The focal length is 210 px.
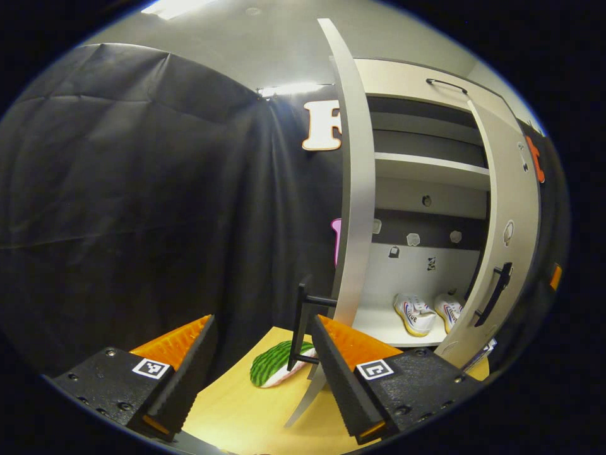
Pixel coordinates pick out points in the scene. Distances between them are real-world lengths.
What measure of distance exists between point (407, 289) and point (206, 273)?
69.3 cm

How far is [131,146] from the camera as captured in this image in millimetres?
313

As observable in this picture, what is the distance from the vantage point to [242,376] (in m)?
0.498

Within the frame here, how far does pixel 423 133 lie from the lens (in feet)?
1.647

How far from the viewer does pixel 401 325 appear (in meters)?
0.457

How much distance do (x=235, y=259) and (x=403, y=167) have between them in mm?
650

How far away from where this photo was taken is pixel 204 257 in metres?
0.575

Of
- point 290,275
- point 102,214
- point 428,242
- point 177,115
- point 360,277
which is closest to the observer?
point 360,277

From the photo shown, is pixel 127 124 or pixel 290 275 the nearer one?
pixel 127 124

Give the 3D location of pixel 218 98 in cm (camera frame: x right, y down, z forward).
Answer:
(-28.3, -55.3, 55.8)

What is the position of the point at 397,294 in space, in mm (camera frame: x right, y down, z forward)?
(346, 263, 630)

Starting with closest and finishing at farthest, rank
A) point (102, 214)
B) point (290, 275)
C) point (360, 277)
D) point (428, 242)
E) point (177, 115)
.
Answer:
point (360, 277)
point (102, 214)
point (177, 115)
point (428, 242)
point (290, 275)

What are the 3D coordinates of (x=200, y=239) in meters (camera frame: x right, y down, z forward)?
(-0.311, 0.041, 0.557)

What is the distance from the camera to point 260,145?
0.819 m

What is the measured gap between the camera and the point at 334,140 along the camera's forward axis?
753mm

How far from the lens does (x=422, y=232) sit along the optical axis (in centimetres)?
58.8

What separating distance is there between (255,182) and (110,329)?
772 mm

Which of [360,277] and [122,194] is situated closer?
[360,277]

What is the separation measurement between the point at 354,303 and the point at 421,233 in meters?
0.583

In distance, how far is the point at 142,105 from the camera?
306 mm

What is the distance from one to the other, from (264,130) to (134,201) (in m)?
0.711

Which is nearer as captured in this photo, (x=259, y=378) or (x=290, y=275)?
(x=259, y=378)

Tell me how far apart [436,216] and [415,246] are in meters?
0.133
